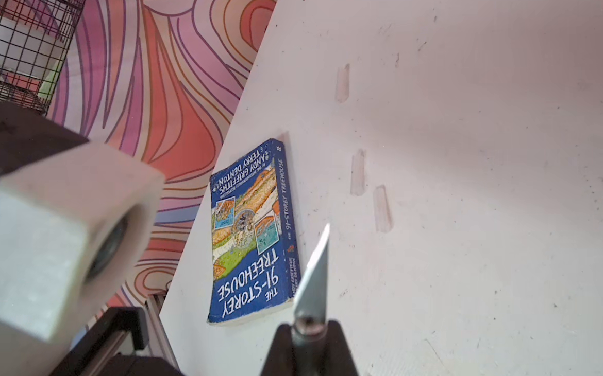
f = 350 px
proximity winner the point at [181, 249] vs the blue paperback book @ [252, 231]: The blue paperback book @ [252, 231].
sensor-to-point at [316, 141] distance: 17.3 in.
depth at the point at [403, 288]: 12.5 in.
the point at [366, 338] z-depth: 13.3 in.
